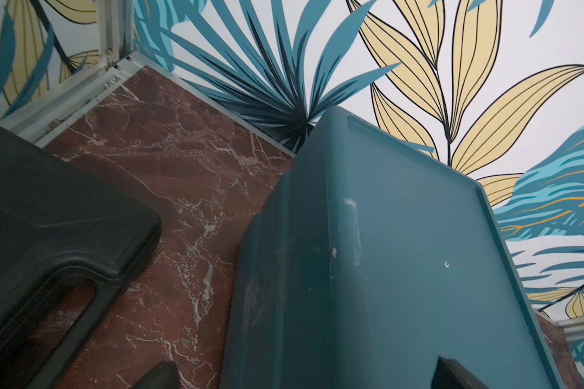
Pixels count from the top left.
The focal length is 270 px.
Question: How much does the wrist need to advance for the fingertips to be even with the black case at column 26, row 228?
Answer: About 119 millimeters.

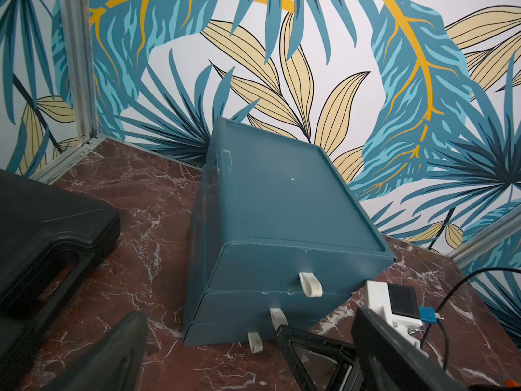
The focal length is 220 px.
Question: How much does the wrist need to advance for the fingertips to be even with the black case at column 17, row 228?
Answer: About 159 millimeters.

